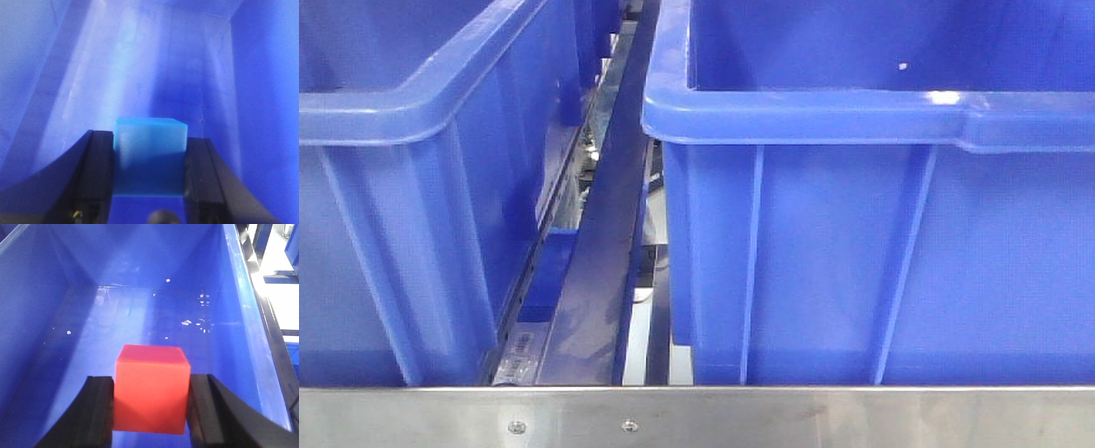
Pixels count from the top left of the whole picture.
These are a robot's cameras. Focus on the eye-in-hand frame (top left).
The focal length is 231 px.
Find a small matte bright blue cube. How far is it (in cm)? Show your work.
Pixel: (149, 156)
Edge pixels: (115, 155), (183, 157)
Apparent span = sqrt((183 - 115)^2 + (157 - 155)^2) = 68 px
Real span: about 2.9 cm
Distance = focal length * real span / apparent span = 231 * 2.9 / 68 = 9.9 cm
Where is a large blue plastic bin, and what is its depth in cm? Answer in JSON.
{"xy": [233, 84], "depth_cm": 39.1}
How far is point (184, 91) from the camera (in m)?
0.370
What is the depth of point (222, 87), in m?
0.384
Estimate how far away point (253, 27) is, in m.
0.372
